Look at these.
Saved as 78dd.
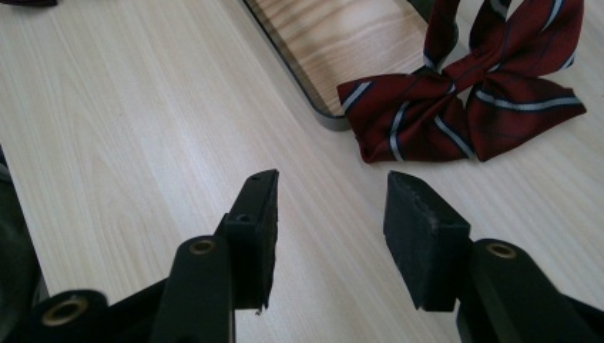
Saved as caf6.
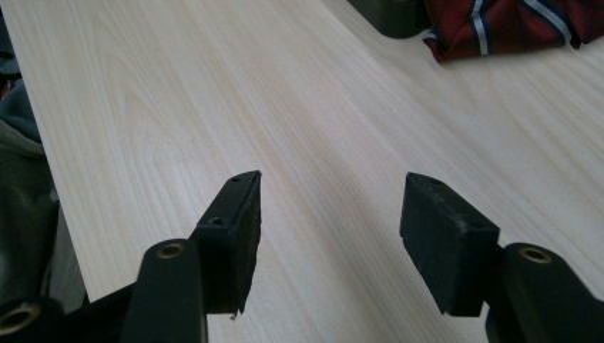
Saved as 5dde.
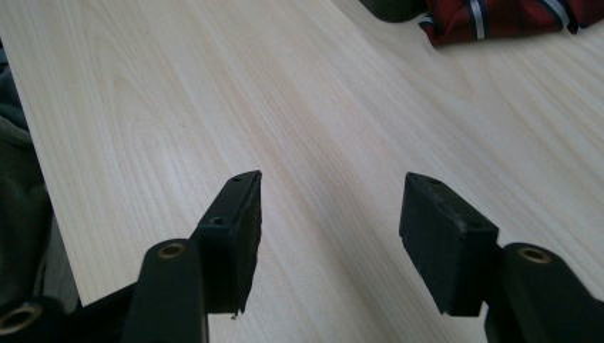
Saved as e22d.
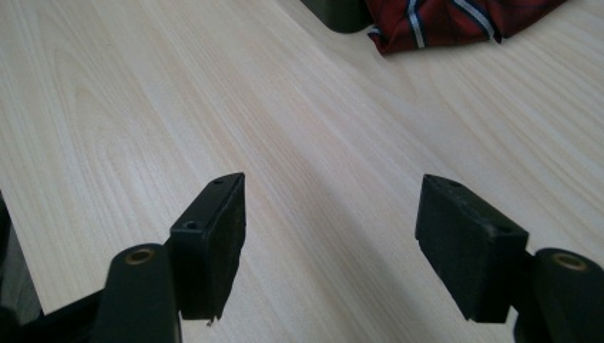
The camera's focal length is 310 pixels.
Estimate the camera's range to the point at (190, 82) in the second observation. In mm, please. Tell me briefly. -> Somewhere near 207 millimeters.
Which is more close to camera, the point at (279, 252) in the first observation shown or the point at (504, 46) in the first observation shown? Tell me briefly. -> The point at (504, 46) in the first observation shown is closer.
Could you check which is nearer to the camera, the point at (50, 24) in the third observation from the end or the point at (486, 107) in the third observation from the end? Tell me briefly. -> The point at (486, 107) in the third observation from the end is nearer.
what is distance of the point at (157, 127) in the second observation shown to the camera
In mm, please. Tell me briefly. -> Maybe 201 millimeters.
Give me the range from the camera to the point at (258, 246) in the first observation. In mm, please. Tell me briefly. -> I'd estimate 72 millimeters.
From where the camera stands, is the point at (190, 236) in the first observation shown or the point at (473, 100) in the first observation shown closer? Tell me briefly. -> The point at (473, 100) in the first observation shown sits closer.
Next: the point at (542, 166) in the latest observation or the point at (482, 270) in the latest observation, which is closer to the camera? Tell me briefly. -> The point at (482, 270) in the latest observation, I think.
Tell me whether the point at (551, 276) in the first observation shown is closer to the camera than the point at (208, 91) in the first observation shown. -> yes
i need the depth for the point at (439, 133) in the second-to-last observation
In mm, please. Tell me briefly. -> Approximately 163 millimeters.
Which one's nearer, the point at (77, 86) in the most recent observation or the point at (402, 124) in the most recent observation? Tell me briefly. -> The closer one is the point at (402, 124) in the most recent observation.
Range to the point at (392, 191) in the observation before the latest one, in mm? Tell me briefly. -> The depth is 159 millimeters.
